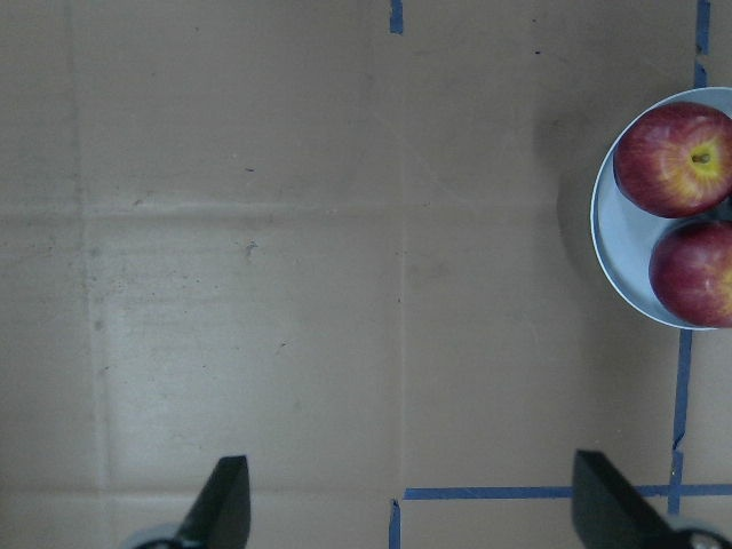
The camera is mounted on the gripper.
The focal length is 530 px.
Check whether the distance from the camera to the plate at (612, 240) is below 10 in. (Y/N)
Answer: N.
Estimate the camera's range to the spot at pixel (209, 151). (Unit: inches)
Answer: 16.3
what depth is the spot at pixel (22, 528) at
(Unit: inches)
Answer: 17.5
